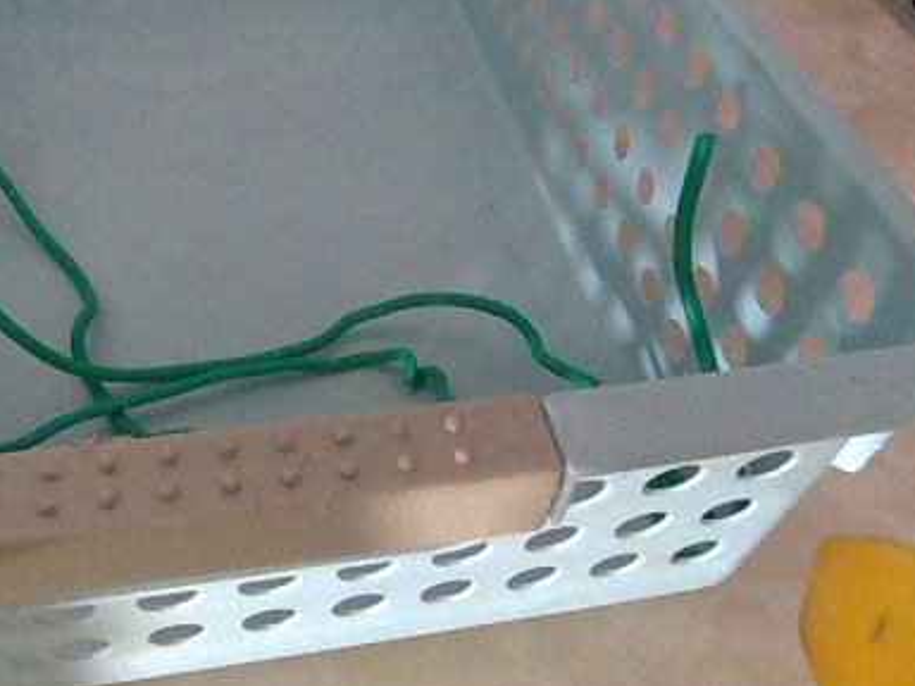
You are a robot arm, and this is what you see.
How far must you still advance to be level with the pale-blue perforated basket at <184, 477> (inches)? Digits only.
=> 0.7
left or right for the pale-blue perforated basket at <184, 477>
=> left
